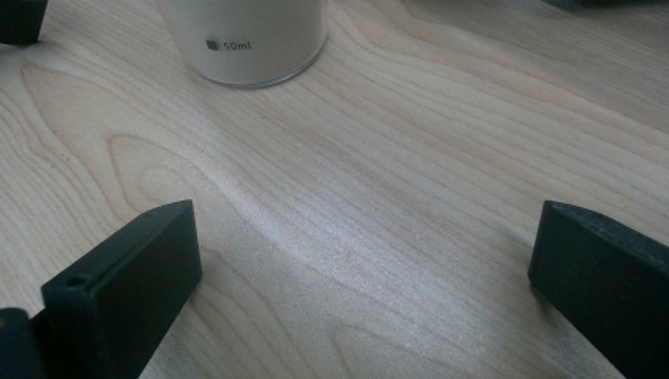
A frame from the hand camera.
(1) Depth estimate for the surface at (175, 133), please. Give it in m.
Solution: 0.124 meters
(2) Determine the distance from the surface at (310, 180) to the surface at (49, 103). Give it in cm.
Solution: 10.7 centimeters
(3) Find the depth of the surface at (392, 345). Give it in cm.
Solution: 9.1 centimeters
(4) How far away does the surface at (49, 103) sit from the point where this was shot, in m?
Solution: 0.131 meters
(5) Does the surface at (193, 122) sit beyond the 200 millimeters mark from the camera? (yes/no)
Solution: no
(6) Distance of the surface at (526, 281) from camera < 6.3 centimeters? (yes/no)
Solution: no
